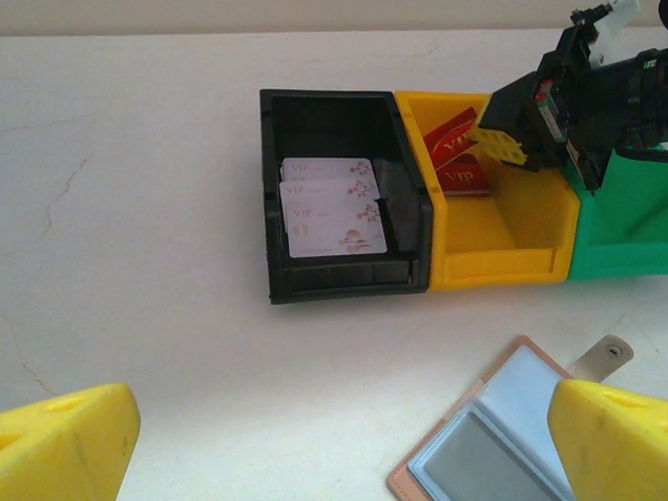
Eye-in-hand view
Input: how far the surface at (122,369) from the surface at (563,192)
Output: 14in
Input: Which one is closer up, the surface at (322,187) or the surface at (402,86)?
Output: the surface at (322,187)
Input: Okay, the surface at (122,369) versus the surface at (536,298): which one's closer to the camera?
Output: the surface at (122,369)
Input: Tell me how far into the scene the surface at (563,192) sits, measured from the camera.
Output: 13in
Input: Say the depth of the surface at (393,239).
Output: 14in
